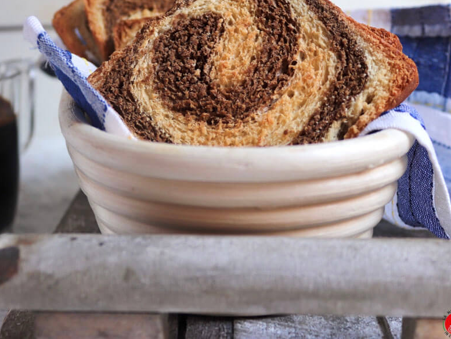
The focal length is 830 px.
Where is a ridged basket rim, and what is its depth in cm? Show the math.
Pixel: (230, 157)
Opposite edges: (67, 142), (404, 154)
Apparent size = sqrt((404 - 67)^2 + (154 - 142)^2) = 337 px
Physical size: about 17.3 cm
Distance from the camera = focal length * physical size / apparent size = 830 * 17.3 / 337 = 42.6 cm
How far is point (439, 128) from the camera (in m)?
0.641
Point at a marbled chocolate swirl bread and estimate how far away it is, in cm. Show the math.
Pixel: (253, 61)
Opposite edges: (89, 78), (409, 59)
Apparent size = sqrt((409 - 89)^2 + (78 - 59)^2) = 321 px
Physical size: about 19.5 cm
Distance from the camera = focal length * physical size / apparent size = 830 * 19.5 / 321 = 50.4 cm
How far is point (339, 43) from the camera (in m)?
0.502
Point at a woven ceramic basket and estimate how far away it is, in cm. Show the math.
Pixel: (233, 184)
Opposite edges: (79, 175), (393, 190)
Apparent size = sqrt((393 - 79)^2 + (190 - 175)^2) = 314 px
Physical size: about 16.6 cm
Distance from the camera = focal length * physical size / apparent size = 830 * 16.6 / 314 = 43.9 cm
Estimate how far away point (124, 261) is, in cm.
42.2
